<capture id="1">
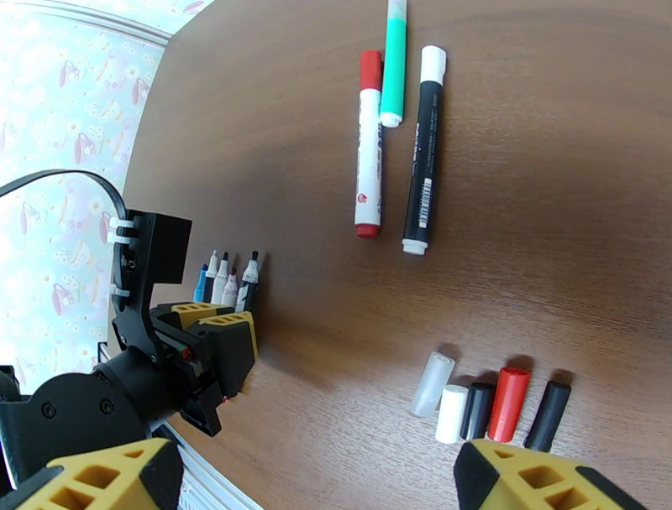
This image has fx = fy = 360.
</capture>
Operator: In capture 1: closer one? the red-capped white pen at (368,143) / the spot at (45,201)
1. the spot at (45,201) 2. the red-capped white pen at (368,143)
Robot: 2. the red-capped white pen at (368,143)
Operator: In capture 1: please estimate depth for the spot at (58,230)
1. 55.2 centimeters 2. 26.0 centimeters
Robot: 1. 55.2 centimeters
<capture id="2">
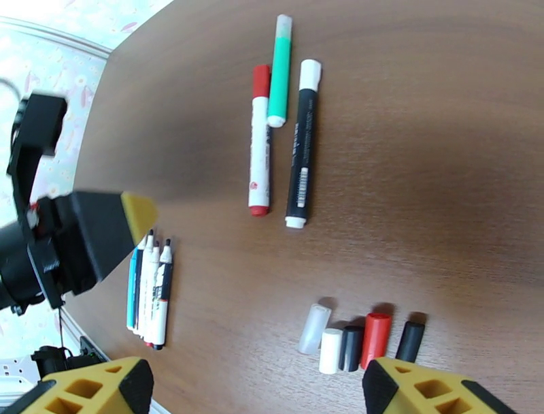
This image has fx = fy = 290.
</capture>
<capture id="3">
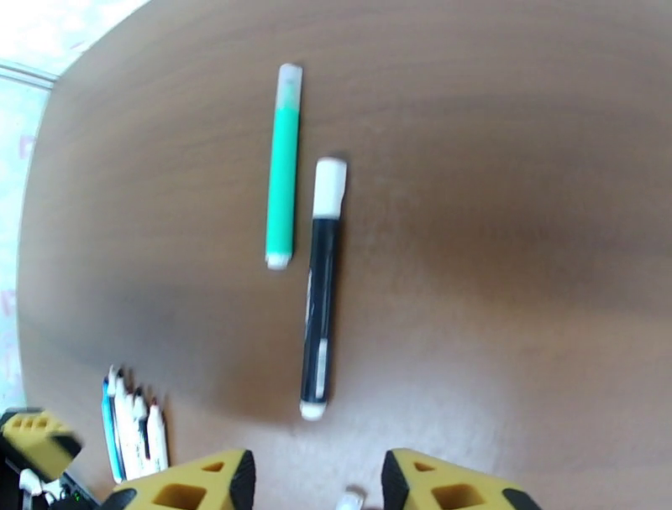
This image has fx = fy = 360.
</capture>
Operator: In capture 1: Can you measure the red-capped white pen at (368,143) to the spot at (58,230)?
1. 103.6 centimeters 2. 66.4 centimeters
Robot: 2. 66.4 centimeters
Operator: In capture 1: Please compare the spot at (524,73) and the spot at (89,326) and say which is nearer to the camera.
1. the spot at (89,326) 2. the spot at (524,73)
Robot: 2. the spot at (524,73)
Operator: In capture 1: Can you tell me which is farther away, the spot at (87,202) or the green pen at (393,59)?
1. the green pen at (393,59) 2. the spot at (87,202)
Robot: 2. the spot at (87,202)
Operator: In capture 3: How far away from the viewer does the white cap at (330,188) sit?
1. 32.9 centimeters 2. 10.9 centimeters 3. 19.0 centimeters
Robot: 3. 19.0 centimeters
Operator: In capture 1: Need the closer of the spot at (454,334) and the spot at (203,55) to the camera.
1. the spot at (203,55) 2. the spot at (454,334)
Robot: 2. the spot at (454,334)
